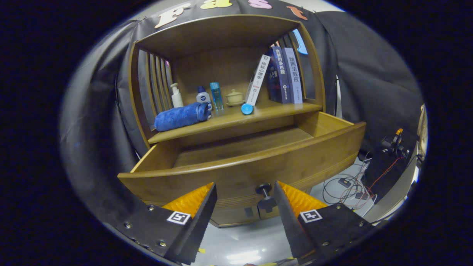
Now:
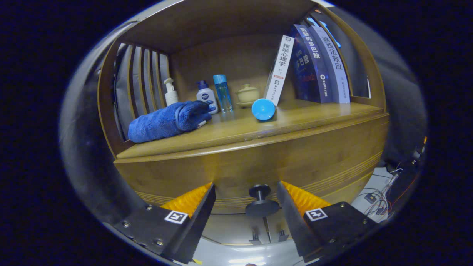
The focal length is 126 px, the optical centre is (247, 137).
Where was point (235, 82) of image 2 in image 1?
[224, 87]
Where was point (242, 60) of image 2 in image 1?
[230, 69]
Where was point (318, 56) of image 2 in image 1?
[283, 72]
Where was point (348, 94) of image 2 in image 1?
[301, 97]
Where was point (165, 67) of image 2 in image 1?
[169, 72]
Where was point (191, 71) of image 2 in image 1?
[190, 77]
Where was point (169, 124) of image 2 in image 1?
[193, 116]
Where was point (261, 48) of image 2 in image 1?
[245, 60]
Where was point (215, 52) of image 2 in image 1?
[209, 62]
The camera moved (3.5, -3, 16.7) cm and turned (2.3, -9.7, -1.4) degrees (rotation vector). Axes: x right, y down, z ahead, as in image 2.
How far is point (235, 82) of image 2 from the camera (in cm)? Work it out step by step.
Same point in image 1: (224, 87)
Lens distortion: too large to triangulate
Estimated depth ≈ 42.1 cm
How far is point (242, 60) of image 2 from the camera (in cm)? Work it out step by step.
Same point in image 1: (230, 69)
Lens distortion: too large to triangulate
Estimated depth ≈ 38.6 cm
